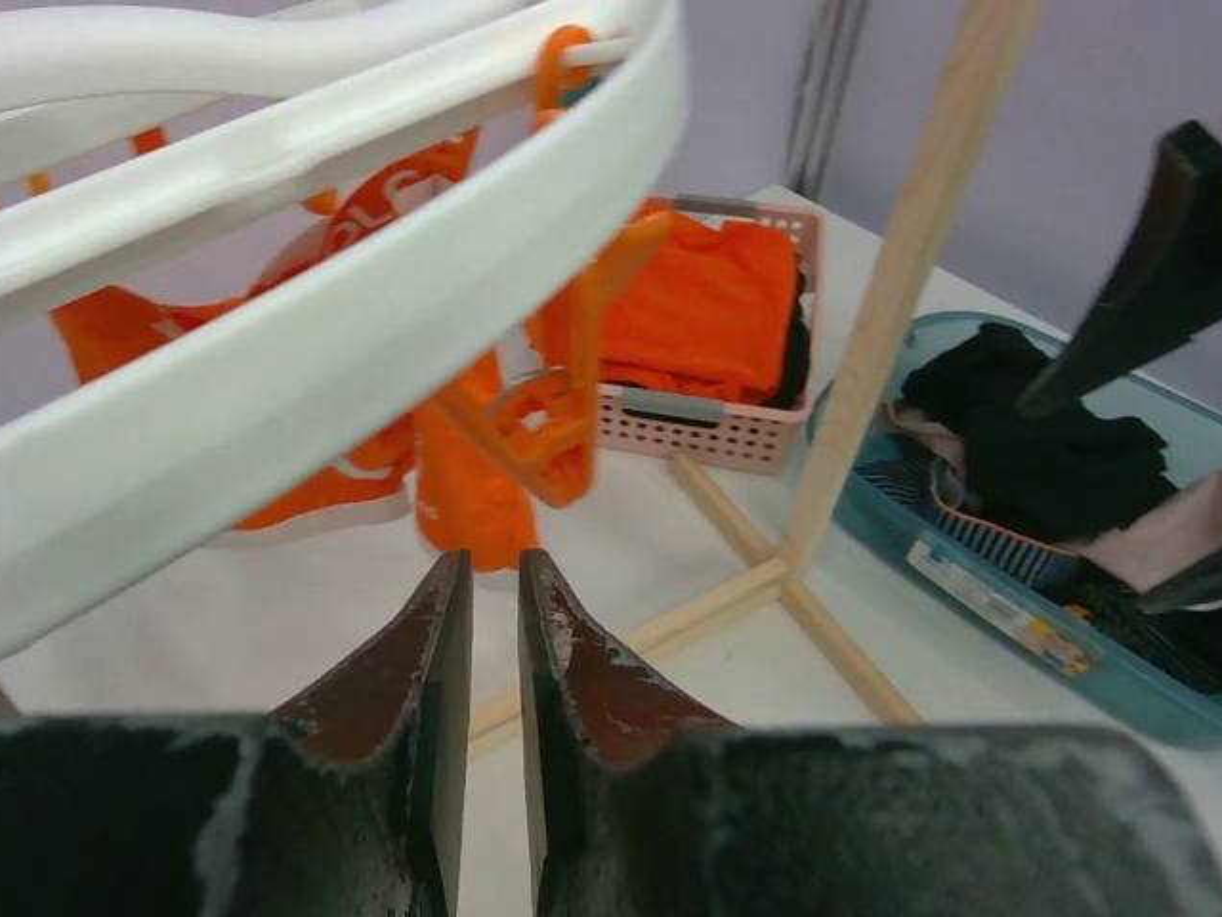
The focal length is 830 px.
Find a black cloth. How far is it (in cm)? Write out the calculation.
Pixel: (1066, 469)
Endpoints: (975, 337), (1107, 529)
Size in the image = sqrt((1107 - 975)^2 + (529 - 337)^2) = 233 px
True size: about 17.1 cm
Depth = focal length * true size / size in the image = 830 * 17.1 / 233 = 60.9 cm
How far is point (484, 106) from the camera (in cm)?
15.6
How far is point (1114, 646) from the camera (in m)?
0.491
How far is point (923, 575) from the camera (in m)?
0.603
